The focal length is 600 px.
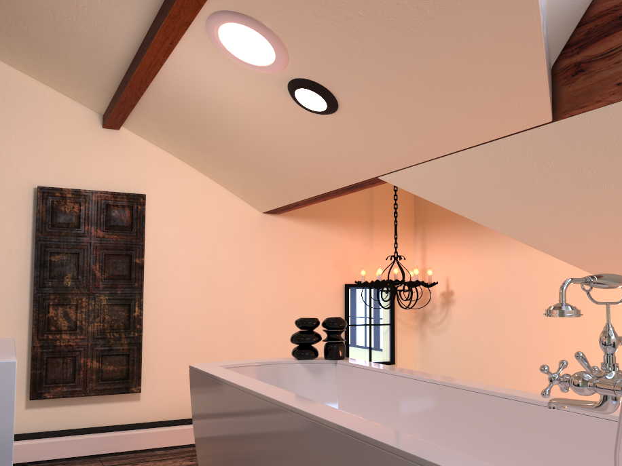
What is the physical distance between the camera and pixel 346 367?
2.78 metres

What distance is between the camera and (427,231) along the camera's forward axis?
4.79m

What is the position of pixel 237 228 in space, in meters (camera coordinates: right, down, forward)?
(-0.52, -0.03, 4.25)

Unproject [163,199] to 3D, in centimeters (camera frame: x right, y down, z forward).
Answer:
(-99, -23, 404)

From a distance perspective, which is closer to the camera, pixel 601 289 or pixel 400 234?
pixel 601 289

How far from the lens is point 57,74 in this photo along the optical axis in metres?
3.57

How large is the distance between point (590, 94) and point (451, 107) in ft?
1.59

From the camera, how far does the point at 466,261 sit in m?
4.36

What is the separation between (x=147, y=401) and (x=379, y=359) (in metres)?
1.80

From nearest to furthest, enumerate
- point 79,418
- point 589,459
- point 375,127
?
point 589,459, point 375,127, point 79,418

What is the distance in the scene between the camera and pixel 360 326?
4.62 metres

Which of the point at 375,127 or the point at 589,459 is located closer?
the point at 589,459

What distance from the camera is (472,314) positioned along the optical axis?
4.27 metres

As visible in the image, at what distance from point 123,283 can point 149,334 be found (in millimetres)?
378

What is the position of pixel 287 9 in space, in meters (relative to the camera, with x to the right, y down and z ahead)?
(-0.08, -0.79, 2.18)

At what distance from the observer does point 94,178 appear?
3859 mm

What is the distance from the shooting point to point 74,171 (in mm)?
3810

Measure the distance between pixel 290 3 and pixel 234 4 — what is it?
257 millimetres

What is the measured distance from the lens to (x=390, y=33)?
2.06m

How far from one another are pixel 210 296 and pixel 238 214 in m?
0.62

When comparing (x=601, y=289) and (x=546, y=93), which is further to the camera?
(x=601, y=289)

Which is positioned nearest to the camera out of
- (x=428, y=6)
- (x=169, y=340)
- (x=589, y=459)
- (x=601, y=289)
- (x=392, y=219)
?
(x=589, y=459)

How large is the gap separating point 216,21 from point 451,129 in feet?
3.32
